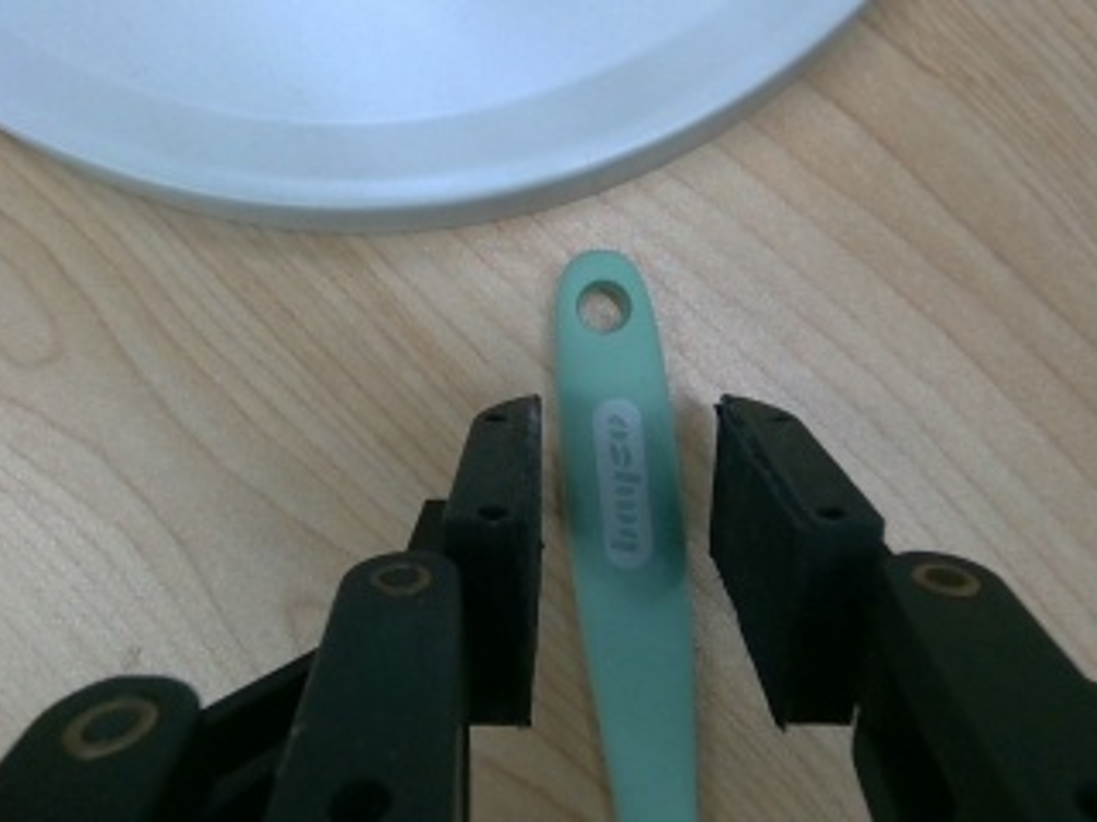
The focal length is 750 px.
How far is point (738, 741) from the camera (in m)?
0.118
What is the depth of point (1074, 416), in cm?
11.8
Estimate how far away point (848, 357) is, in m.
0.117
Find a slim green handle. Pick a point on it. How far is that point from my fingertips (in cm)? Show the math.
Where the fingertips would meet: pixel (626, 453), depth ≈ 11.2 cm
Slim green handle: pixel (632, 652), depth ≈ 11.1 cm
Ahead = object depth - fingertip depth = 11.1 - 11.2 = -0.1 cm
Right of the fingertips ≈ 0.1 cm
Down from the fingertips ≈ 2.9 cm
Distance = √(ahead² + right² + down²) = √((-0.1)² + 0.1² + 2.9²) = 2.9 cm
